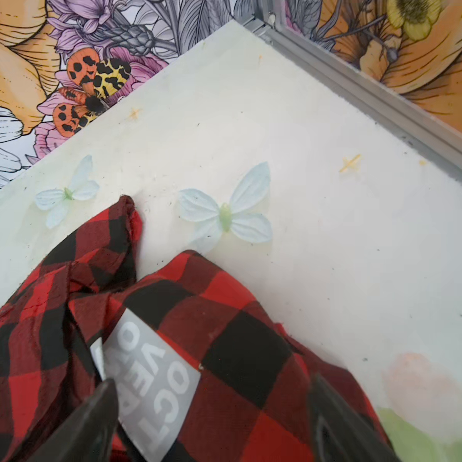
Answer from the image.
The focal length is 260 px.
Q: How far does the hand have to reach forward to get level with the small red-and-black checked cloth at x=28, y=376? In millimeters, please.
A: 72 millimeters
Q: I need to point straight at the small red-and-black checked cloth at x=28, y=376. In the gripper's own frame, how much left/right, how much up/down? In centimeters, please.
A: left 13.7 centimeters; down 8.3 centimeters
